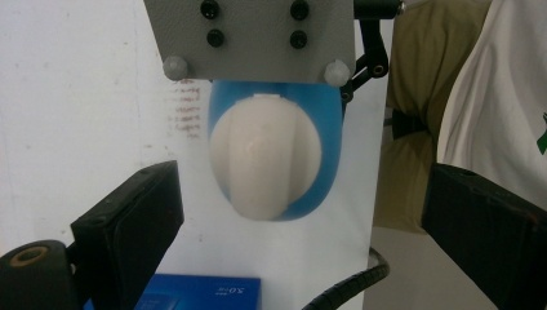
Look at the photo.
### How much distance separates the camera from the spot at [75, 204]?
About 370 millimetres from the camera.

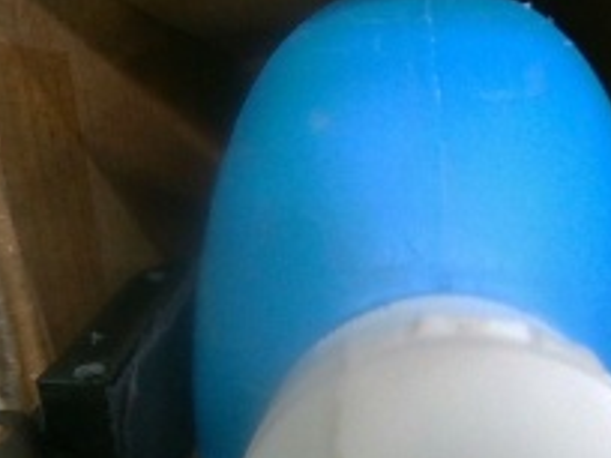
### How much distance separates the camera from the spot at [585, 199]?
About 73 millimetres from the camera.

